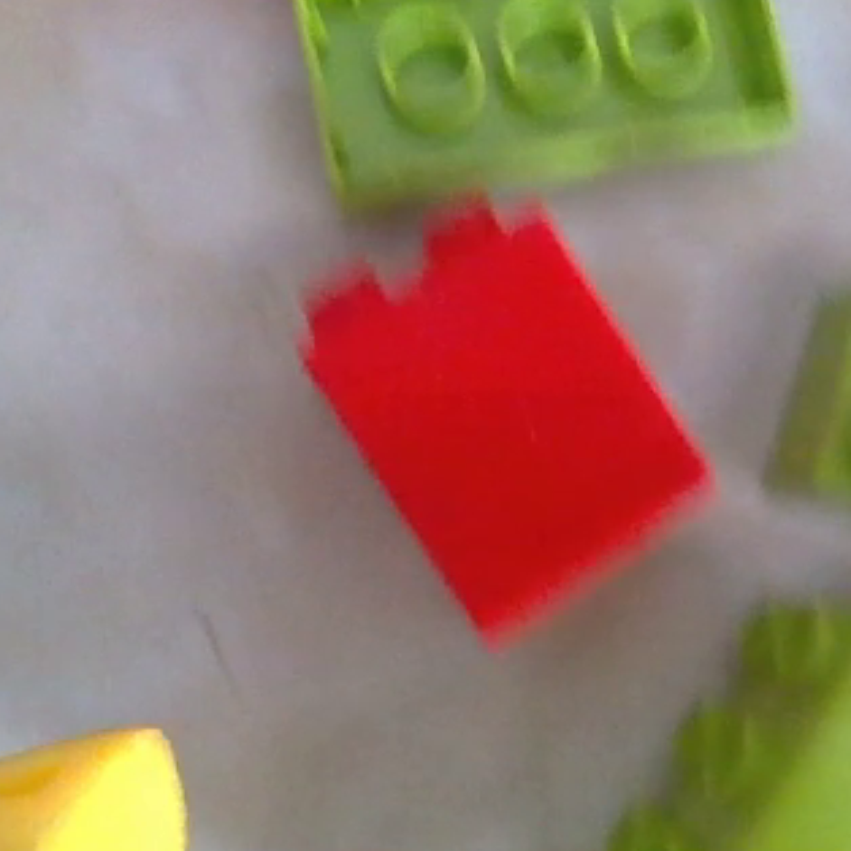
If a grasp were aimed at the exact centre of this view, on which side of the gripper would the long lime brick @ (773, 827) be, left or right?
right
Sliding the long lime brick @ (773, 827) away from the upturned lime brick @ (537, 47)? Push it right or left, as the camera sees it?
right
